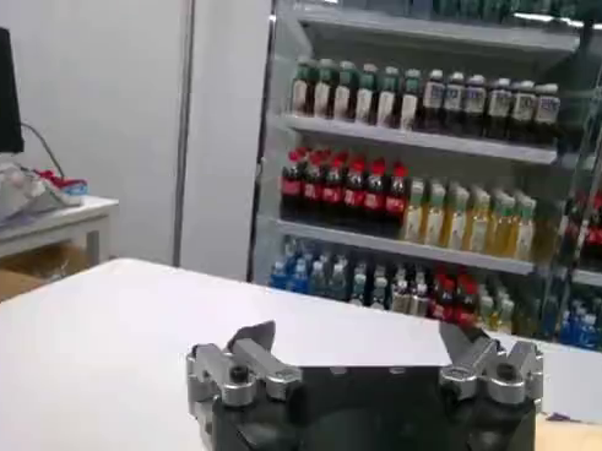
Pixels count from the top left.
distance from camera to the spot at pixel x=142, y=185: 88 inches.
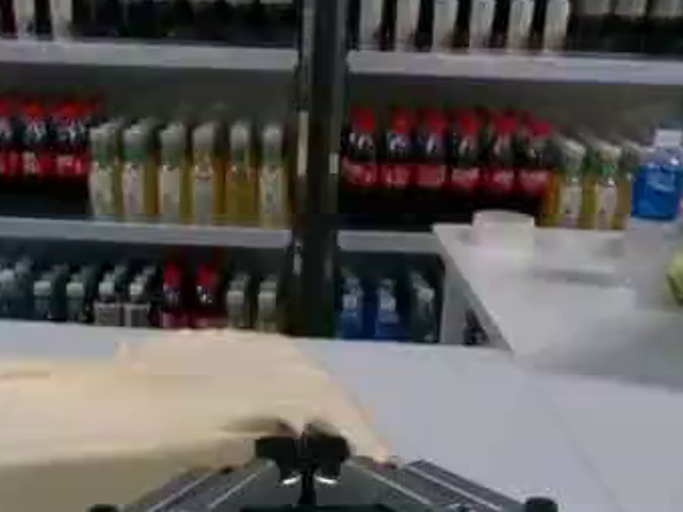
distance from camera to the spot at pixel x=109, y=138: 55 inches.
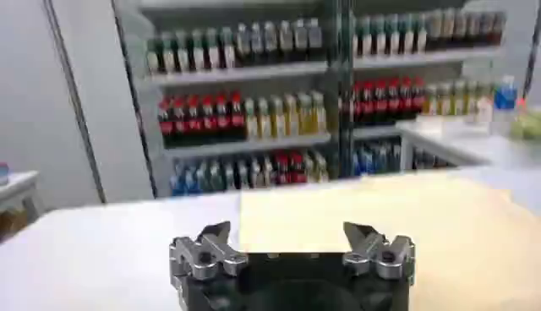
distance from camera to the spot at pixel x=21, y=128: 75 inches.
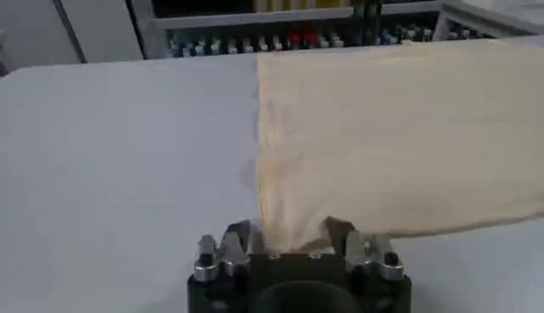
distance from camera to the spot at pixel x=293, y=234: 9 inches.
